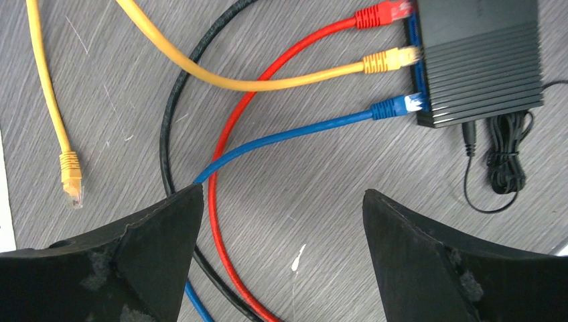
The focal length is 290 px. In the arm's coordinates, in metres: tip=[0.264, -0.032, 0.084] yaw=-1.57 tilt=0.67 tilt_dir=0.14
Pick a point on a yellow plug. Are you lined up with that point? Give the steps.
Yellow plug: pixel (387, 60)
Where the gripper would land if lowered vertically: (292, 163)
Error right in the image: about 0.062 m
Error up in the image: about 0.073 m
Image right, in the arm's axes = (cos(yaw), sin(yaw)) = (cos(-1.57), sin(-1.57)) = (0.001, -1.000)
Image up, in the arm's axes = (-sin(yaw), cos(yaw)) = (1.000, 0.001)
Move = error right * image right + error up * image up = 0.062 * (0.001, -1.000) + 0.073 * (1.000, 0.001) = (0.073, -0.062) m
Target = tip + move = (0.264, -0.032) + (0.073, -0.062) = (0.337, -0.094) m
Distance to move = sqrt(0.073^2 + (-0.062)^2) = 0.096 m
Lined up (within 0.02 m)? 0.096 >= 0.02, so no
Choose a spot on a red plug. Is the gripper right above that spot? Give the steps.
Red plug: pixel (379, 18)
Where the gripper would land if lowered vertically: (292, 163)
Error right in the image: about 0.056 m
Error up in the image: about 0.099 m
Image right, in the arm's axes = (cos(yaw), sin(yaw)) = (cos(-1.57), sin(-1.57)) = (0.001, -1.000)
Image up, in the arm's axes = (-sin(yaw), cos(yaw)) = (1.000, 0.001)
Move = error right * image right + error up * image up = 0.056 * (0.001, -1.000) + 0.099 * (1.000, 0.001) = (0.099, -0.056) m
Target = tip + move = (0.264, -0.032) + (0.099, -0.056) = (0.363, -0.088) m
Distance to move = sqrt(0.099^2 + (-0.056)^2) = 0.114 m
Lined up (within 0.02 m)? 0.114 >= 0.02, so no
